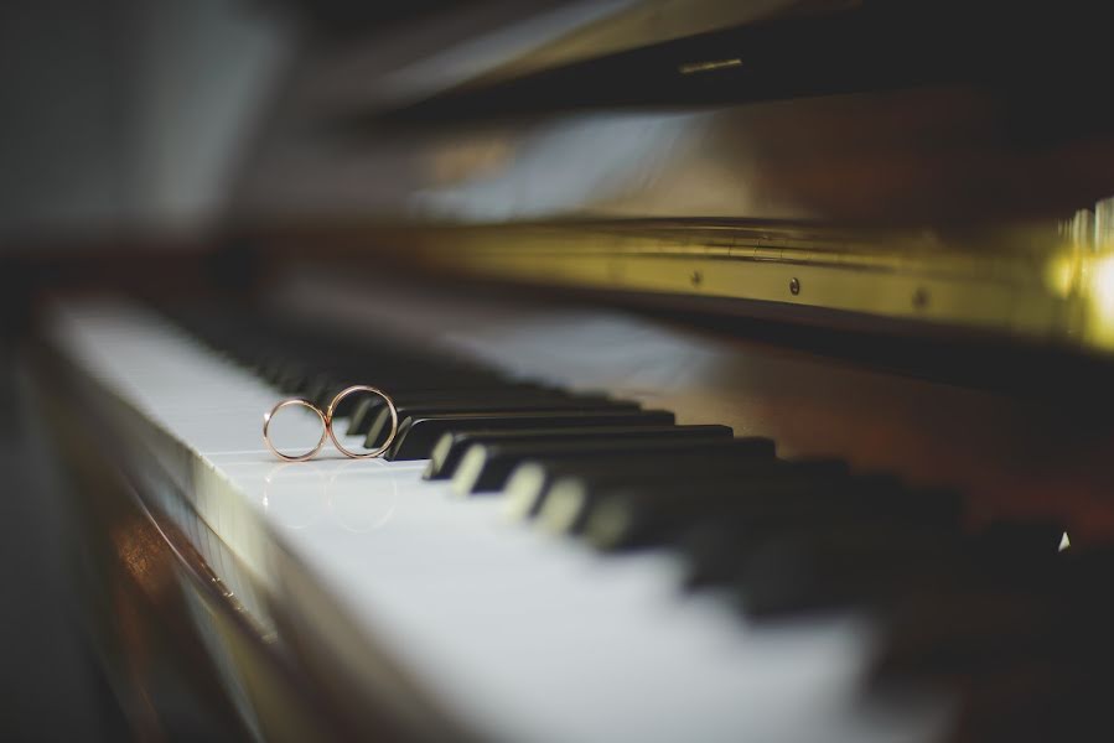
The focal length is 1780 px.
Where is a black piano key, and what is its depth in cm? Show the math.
Pixel: (881, 565)
Opposite edges: (735, 582), (1052, 545)
Apparent size = sqrt((1052 - 735)^2 + (582 - 545)^2) = 319 px
Physical size: about 7.0 cm
Depth = focal length * physical size / apparent size = 1780 * 7.0 / 319 = 39.1 cm
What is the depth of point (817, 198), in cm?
55.5
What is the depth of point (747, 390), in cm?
57.2
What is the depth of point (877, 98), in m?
0.546
